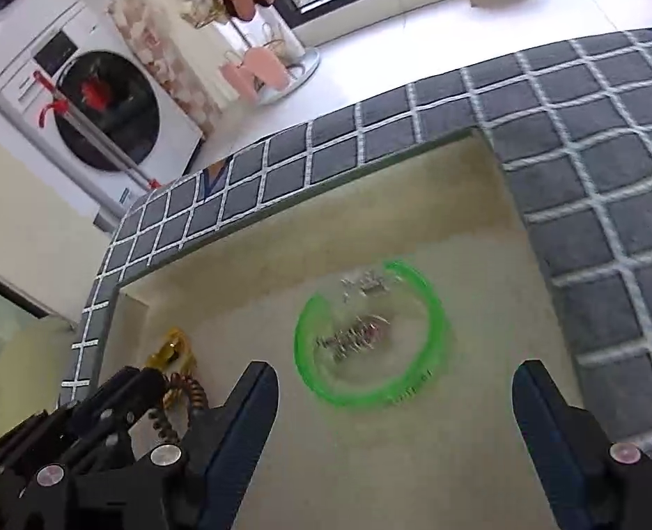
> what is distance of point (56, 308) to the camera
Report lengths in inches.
about 35.1in
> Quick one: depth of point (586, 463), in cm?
about 6.4cm
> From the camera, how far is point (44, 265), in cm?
about 88.8cm
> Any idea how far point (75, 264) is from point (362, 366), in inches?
about 40.4in
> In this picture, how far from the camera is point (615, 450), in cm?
about 6.5cm
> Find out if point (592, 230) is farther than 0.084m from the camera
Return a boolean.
true
